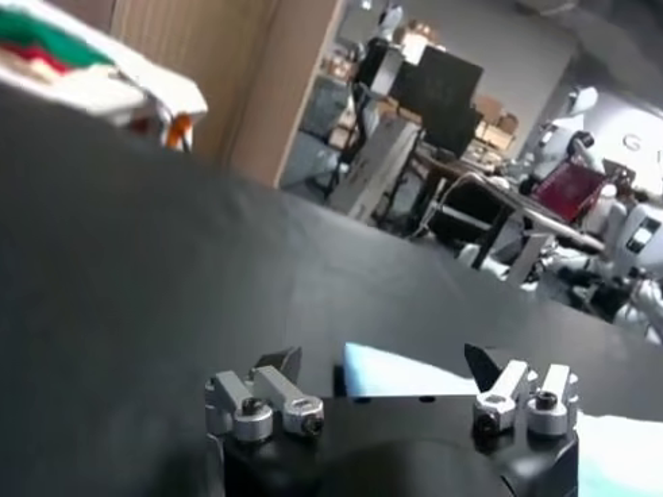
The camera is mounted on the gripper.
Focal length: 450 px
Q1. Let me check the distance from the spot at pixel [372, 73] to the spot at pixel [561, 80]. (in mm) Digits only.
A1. 4557

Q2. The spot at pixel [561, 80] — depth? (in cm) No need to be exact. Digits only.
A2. 612

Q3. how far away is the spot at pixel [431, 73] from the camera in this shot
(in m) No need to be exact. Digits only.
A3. 2.11

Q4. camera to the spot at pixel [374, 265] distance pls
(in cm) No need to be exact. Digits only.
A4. 48

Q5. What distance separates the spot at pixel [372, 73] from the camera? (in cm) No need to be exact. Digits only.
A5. 296

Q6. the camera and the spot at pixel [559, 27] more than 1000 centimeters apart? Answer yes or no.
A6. No.

